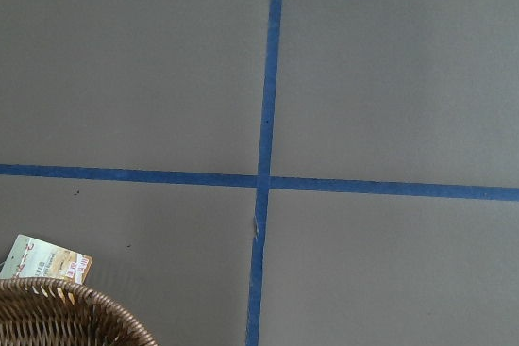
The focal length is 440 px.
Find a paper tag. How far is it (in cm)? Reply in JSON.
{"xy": [33, 256], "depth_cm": 36.5}
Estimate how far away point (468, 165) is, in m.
0.338
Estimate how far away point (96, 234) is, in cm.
37.1
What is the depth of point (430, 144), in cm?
34.2
